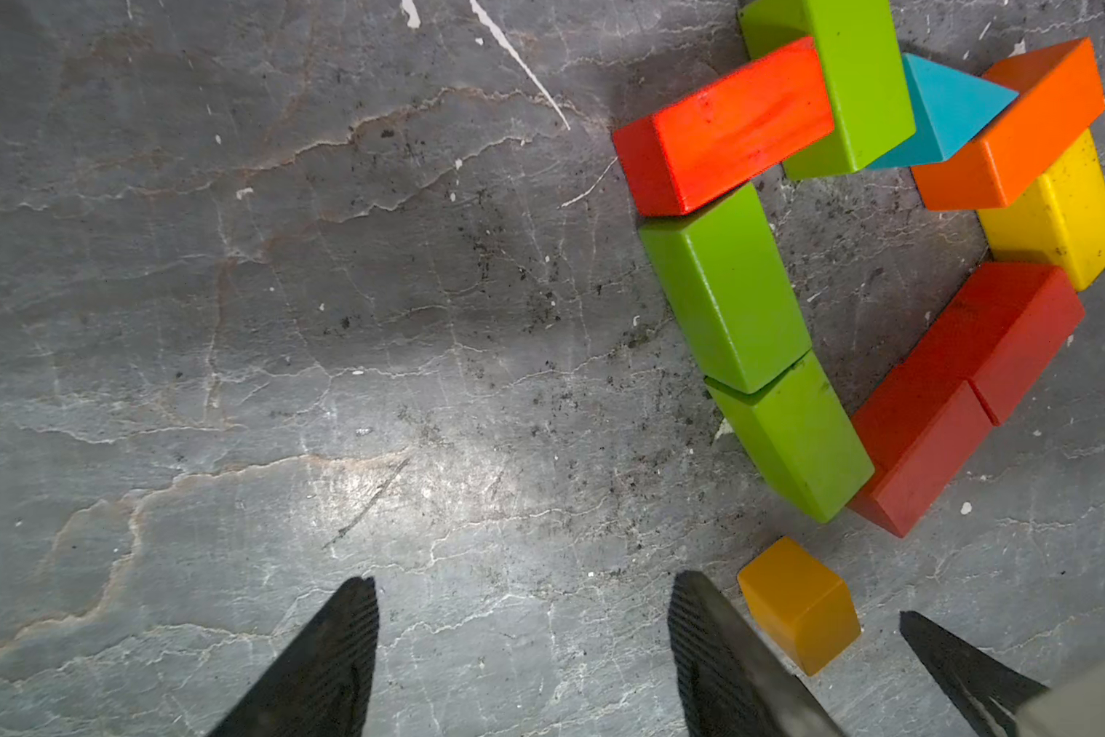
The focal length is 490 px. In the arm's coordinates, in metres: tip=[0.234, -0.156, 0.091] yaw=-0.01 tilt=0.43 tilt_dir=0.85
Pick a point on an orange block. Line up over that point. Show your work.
Orange block: at (998, 164)
Where the gripper would land: (457, 455)
Offset right in the picture ≈ 0.193 m
Offset up in the picture ≈ 0.096 m
Picture right, in the arm's axes = (cos(yaw), sin(yaw)) = (cos(-0.01), sin(-0.01)) = (1.000, -0.010)
Picture up, in the arm's axes = (-sin(yaw), cos(yaw)) = (0.010, 1.000)
Move = offset right · picture right + offset up · picture up = 0.193 · (1.000, -0.010) + 0.096 · (0.010, 1.000) = (0.194, 0.094) m
Target = tip + move = (0.234, -0.156) + (0.194, 0.094) = (0.428, -0.062) m
Length of the move = √(0.194² + 0.094²) = 0.216 m
Lined up before moving (within 0.02 m)? 0.216 ≥ 0.02, so no
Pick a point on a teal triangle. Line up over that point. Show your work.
Teal triangle: at (959, 101)
Where the gripper would land: (457, 455)
Offset right in the picture ≈ 0.170 m
Offset up in the picture ≈ 0.114 m
Picture right, in the arm's axes = (cos(yaw), sin(yaw)) = (cos(-0.01), sin(-0.01)) = (1.000, -0.010)
Picture up, in the arm's axes = (-sin(yaw), cos(yaw)) = (0.010, 1.000)
Move = offset right · picture right + offset up · picture up = 0.170 · (1.000, -0.010) + 0.114 · (0.010, 1.000) = (0.171, 0.112) m
Target = tip + move = (0.234, -0.156) + (0.171, 0.112) = (0.405, -0.044) m
Length of the move = √(0.171² + 0.112²) = 0.204 m
Lined up before moving (within 0.02 m)? 0.204 ≥ 0.02, so no
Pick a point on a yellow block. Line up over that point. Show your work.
Yellow block: at (794, 592)
Where the gripper would land: (457, 455)
Offset right in the picture ≈ 0.131 m
Offset up in the picture ≈ -0.061 m
Picture right, in the arm's axes = (cos(yaw), sin(yaw)) = (cos(-0.01), sin(-0.01)) = (1.000, -0.010)
Picture up, in the arm's axes = (-sin(yaw), cos(yaw)) = (0.010, 1.000)
Move = offset right · picture right + offset up · picture up = 0.131 · (1.000, -0.010) + (-0.061) · (0.010, 1.000) = (0.130, -0.062) m
Target = tip + move = (0.234, -0.156) + (0.130, -0.062) = (0.364, -0.218) m
Length of the move = √(0.130² + (-0.062)²) = 0.144 m
Lined up before moving (within 0.02 m)? 0.144 ≥ 0.02, so no
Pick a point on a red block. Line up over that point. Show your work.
Red block: at (746, 122)
Where the gripper would land: (457, 455)
Offset right in the picture ≈ 0.083 m
Offset up in the picture ≈ 0.102 m
Picture right, in the arm's axes = (cos(yaw), sin(yaw)) = (cos(-0.01), sin(-0.01)) = (1.000, -0.010)
Picture up, in the arm's axes = (-sin(yaw), cos(yaw)) = (0.010, 1.000)
Move = offset right · picture right + offset up · picture up = 0.083 · (1.000, -0.010) + 0.102 · (0.010, 1.000) = (0.084, 0.101) m
Target = tip + move = (0.234, -0.156) + (0.084, 0.101) = (0.318, -0.055) m
Length of the move = √(0.084² + 0.101²) = 0.131 m
Lined up before moving (within 0.02 m)? 0.131 ≥ 0.02, so no
